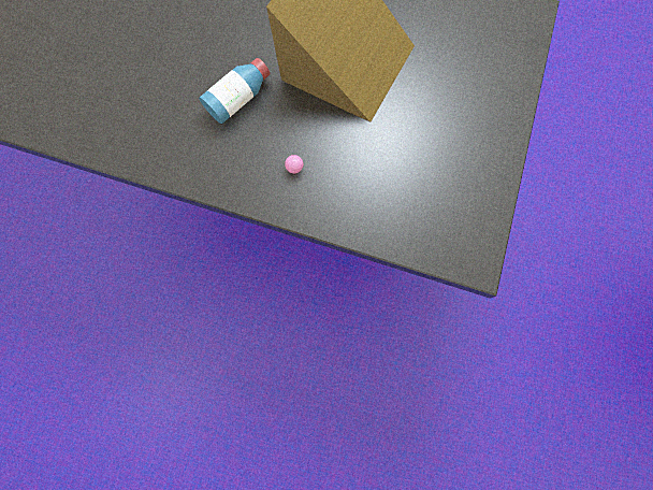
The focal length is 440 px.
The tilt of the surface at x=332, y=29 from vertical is 45°.
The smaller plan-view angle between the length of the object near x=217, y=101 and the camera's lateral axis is 45°.
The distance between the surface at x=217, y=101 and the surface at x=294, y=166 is 14 cm.
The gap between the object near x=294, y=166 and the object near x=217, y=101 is 11 cm.
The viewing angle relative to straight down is 13°.
